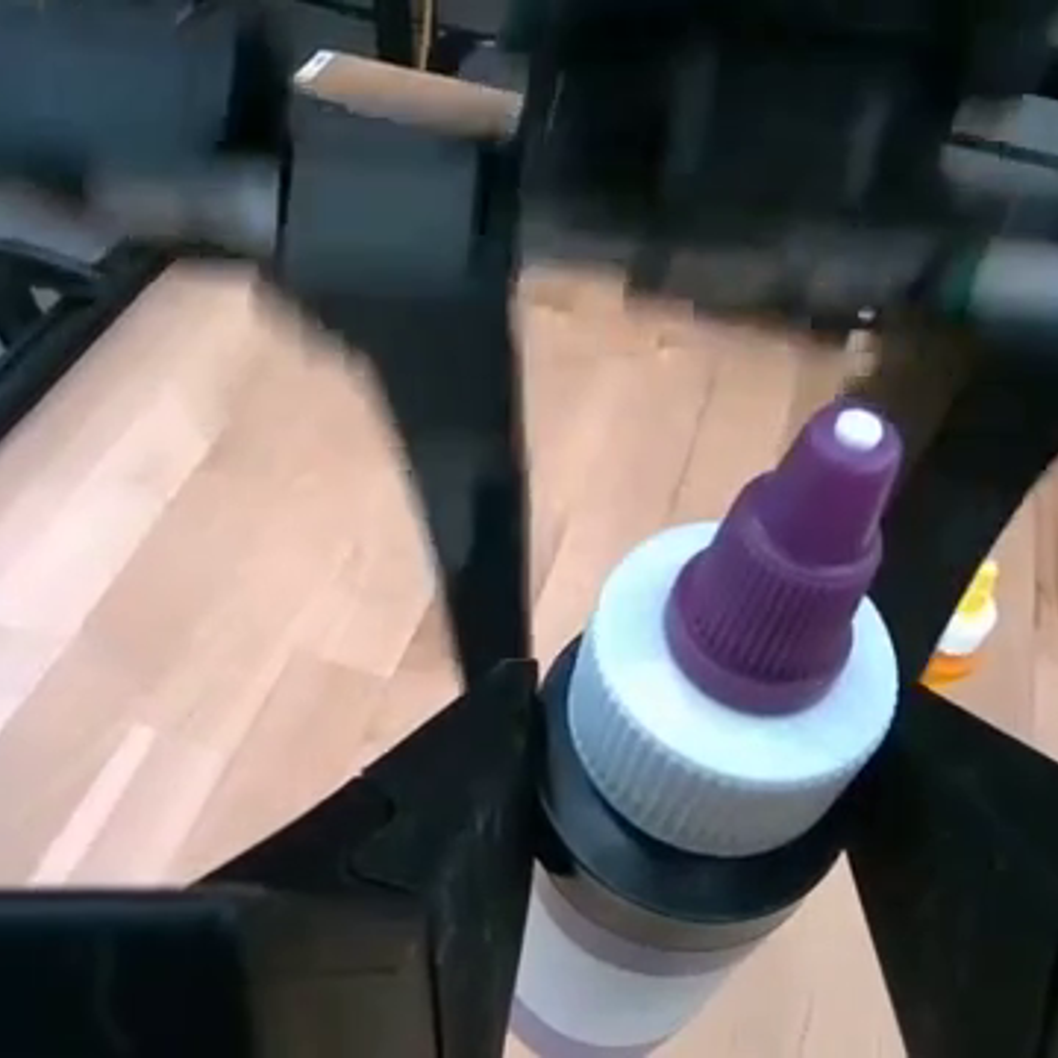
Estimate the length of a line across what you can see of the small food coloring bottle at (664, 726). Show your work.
True span: about 3.1 cm
Edge pixels: (547, 715), (877, 747)
Apparent span = sqrt((877 - 547)^2 + (747 - 715)^2) = 332 px
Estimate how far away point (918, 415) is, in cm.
12.9
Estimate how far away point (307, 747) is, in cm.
39.5
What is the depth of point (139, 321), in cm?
54.2
